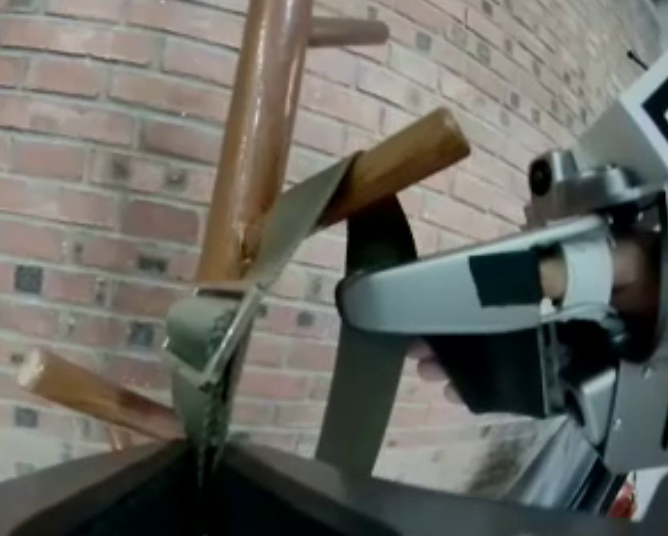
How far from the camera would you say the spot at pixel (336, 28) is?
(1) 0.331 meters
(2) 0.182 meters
2
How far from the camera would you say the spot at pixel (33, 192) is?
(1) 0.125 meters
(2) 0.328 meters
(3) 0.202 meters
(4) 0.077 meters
2
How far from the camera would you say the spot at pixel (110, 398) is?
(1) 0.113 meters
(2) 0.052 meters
1
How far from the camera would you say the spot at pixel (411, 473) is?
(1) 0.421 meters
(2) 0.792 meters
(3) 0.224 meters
2
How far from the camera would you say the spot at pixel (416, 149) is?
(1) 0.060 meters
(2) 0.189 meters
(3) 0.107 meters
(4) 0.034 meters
3
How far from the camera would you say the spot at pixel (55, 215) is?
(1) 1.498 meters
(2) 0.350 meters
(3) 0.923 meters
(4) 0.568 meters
2
